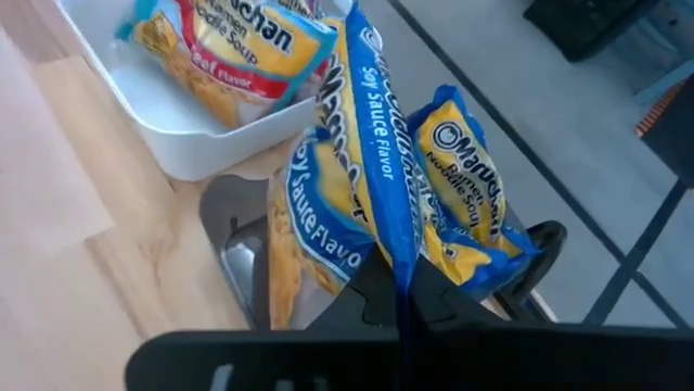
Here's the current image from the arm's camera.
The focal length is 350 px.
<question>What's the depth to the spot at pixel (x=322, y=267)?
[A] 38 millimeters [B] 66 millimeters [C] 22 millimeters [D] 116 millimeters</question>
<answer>[D]</answer>
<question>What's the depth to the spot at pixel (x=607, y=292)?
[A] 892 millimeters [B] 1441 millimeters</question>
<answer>[B]</answer>
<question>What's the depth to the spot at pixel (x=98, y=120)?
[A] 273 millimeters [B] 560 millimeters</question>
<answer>[A]</answer>
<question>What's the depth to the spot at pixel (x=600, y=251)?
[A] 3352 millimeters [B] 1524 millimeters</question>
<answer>[B]</answer>
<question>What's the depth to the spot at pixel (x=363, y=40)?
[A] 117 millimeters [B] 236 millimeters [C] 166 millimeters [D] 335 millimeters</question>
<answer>[A]</answer>
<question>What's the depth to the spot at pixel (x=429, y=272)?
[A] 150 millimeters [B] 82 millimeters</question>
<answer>[B]</answer>
